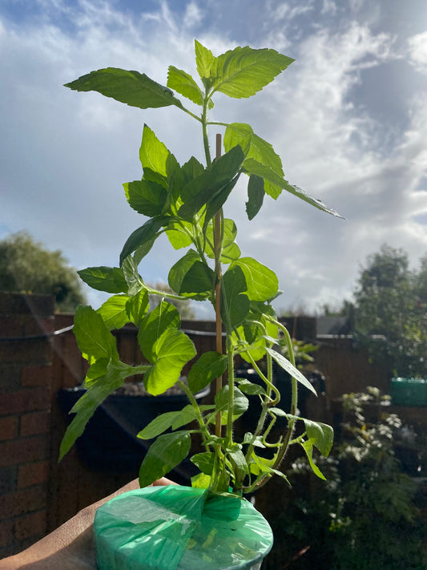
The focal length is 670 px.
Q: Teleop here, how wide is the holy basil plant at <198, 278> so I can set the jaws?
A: Looks like 15.7 centimeters.
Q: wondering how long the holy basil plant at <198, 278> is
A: I'd guess 27.1 centimeters.
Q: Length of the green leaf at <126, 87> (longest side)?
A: Somewhere around 6.9 centimeters.
